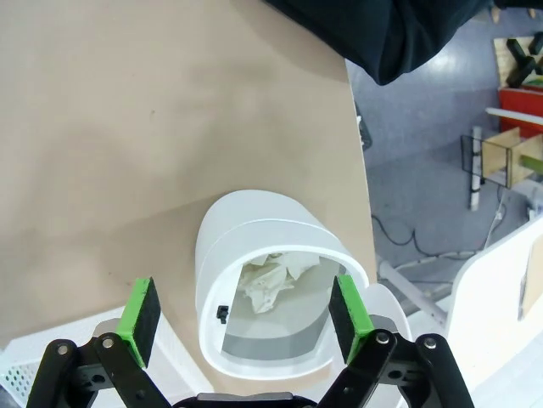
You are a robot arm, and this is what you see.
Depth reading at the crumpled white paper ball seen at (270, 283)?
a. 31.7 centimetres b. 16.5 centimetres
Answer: a.
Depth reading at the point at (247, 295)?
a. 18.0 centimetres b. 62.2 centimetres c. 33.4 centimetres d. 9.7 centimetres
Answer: c.
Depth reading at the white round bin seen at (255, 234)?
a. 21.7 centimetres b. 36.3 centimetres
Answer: a.
